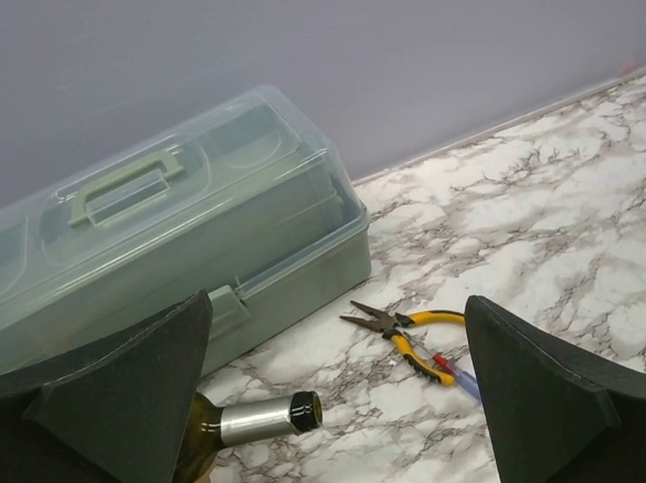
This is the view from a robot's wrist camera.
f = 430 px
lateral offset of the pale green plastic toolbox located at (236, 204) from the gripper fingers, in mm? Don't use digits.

left by one hundred six millimetres

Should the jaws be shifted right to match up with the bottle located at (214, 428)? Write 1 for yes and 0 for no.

0

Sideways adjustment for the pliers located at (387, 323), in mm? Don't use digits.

right by forty-two millimetres

